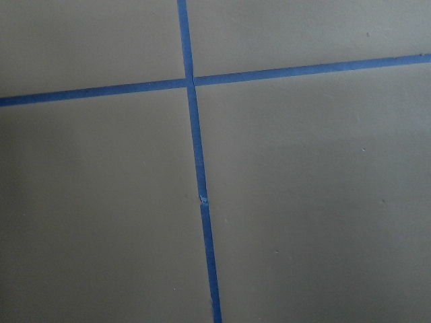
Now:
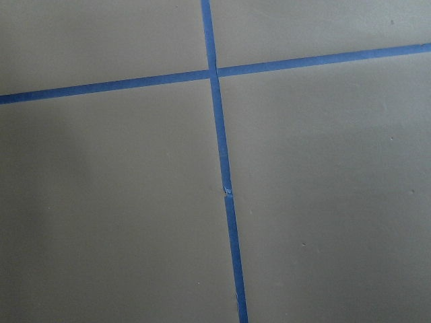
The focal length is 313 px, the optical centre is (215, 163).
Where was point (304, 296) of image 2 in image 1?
[276, 301]
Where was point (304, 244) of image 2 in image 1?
[277, 251]
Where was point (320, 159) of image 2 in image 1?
[294, 168]
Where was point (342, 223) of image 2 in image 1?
[314, 231]
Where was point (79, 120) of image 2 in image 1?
[54, 127]
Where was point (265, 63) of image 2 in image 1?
[242, 73]
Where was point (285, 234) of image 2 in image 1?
[259, 242]
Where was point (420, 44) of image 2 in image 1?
[394, 57]
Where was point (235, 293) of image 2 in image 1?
[209, 299]
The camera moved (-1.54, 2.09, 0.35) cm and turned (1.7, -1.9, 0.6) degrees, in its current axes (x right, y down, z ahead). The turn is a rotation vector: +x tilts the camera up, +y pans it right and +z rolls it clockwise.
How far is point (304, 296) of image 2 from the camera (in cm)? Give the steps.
Same point in image 1: (276, 301)
Lens distortion: small
With the camera's turn undone = (276, 301) rotated by (-1.7, 1.9, -0.6) degrees = (289, 313)
Disparity in y = 313 - 296 = 17 px
Pixels from centre = 313 - 163 = 150 px
Depth = (focal length · move down - pixels from centre · move ahead) / disparity = (313 · 2.09 - 150 · 0.35) / 17 = (654.17 - 52.5) / 17 = 601.67 / 17 = 35.4 cm
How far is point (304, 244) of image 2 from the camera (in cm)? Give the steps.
Same point in image 1: (277, 251)
Lens distortion: small
With the camera's turn undone = (277, 251) rotated by (-1.7, 1.9, -0.6) degrees = (289, 261)
Disparity in y = 261 - 244 = 17 px
Pixels from centre = 261 - 163 = 98 px
Depth = (focal length · move down - pixels from centre · move ahead) / disparity = (313 · 2.09 - 98 · 0.35) / 17 = (654.17 - 34.3) / 17 = 619.87 / 17 = 36.5 cm
